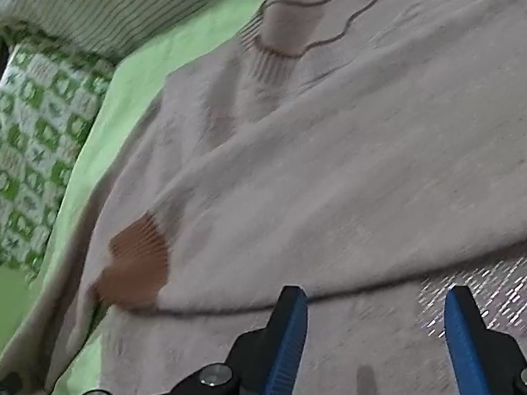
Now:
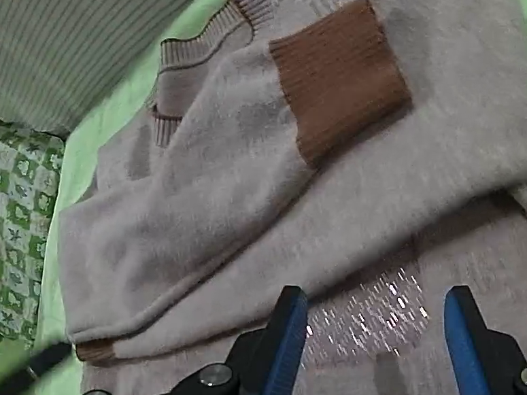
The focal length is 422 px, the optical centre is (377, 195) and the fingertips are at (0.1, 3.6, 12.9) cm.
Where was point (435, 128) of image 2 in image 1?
out of view
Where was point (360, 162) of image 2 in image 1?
[526, 136]
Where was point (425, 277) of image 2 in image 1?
out of view
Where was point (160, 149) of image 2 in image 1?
[259, 85]
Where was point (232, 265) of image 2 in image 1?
[354, 223]
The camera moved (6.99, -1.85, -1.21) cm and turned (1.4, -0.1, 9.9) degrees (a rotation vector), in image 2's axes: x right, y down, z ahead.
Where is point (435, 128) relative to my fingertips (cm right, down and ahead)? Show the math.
In image 1: out of view, so can't triangulate
Estimated depth ≈ 17.7 cm
Right of the camera = (x − centre x) × depth ÷ focal length = (435 − 377) × 17.7 ÷ 422 = 2.4 cm
Down from the camera = (y − centre y) × depth ÷ focal length = (128 − 195) × 17.7 ÷ 422 = -2.8 cm
Offset = (right, down, depth) − fingertips = (2.4, -2.8, 17.7) − (0.1, 3.6, 12.9) = (2.3, -6.4, 4.8) cm
Between the fingers? no
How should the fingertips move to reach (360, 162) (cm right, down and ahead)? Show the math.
In image 1: (526, 136)
Lens distortion: small
Corrected for the turn = (526, 136) rotated by (-1.4, 0.1, -9.9) degrees = (515, 122)
Shift in x = 515 − 360 = 155 px
Pixels from centre = 515 − 377 = 138 px
Depth = (focal length × move right − pixels from centre × move ahead) ÷ shift = (422 × 6.99 − 138 × (-1.21)) ÷ 155 = (2949.78 − (-166.98)) ÷ 155 = 3116.76 ÷ 155 = 20.1 cm
Right of the camera = (x − centre x) × depth ÷ focal length = (360 − 377) × 20.1 ÷ 422 = -0.8 cm
Down from the camera = (y − centre y) × depth ÷ focal length = (162 − 195) × 20.1 ÷ 422 = -1.6 cm
Offset = (right, down, depth) − fingertips = (-0.8, -1.6, 20.1) − (0.1, 3.6, 12.9) = (-0.9, -5.2, 7.2) cm
Between the fingers? no
